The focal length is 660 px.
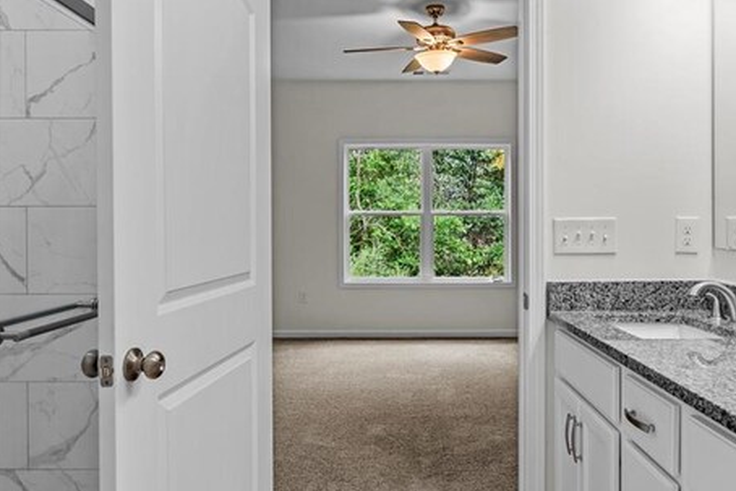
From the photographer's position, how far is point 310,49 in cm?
557

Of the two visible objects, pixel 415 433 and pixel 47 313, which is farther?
pixel 415 433

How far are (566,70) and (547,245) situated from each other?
0.58 meters

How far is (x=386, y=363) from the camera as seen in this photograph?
5.42 m

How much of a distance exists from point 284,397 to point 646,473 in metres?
3.24

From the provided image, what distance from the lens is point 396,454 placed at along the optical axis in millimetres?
3244

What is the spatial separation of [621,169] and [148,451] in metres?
1.65

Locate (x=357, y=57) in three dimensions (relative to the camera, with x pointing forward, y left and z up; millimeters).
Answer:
(5807, 89, 1652)

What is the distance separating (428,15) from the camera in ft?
15.0

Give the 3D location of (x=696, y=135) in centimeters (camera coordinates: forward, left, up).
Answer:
(215, -110, 37)

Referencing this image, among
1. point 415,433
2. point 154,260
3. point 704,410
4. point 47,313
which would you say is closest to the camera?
point 704,410

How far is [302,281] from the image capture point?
6.69 m

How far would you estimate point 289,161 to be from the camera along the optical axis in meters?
6.65

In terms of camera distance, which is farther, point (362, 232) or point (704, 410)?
point (362, 232)

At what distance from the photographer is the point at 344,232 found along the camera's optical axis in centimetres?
672

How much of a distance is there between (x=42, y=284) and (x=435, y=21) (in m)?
3.18

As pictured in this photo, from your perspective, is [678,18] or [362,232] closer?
[678,18]

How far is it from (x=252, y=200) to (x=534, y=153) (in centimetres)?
92

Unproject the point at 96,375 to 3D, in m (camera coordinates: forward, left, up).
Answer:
(1.24, 0.50, -0.24)

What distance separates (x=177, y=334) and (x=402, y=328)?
529cm

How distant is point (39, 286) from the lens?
1969mm

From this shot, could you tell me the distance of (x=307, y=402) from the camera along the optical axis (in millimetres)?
4235

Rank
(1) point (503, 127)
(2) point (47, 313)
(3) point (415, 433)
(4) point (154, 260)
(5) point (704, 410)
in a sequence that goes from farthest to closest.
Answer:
(1) point (503, 127) > (3) point (415, 433) > (2) point (47, 313) > (4) point (154, 260) > (5) point (704, 410)
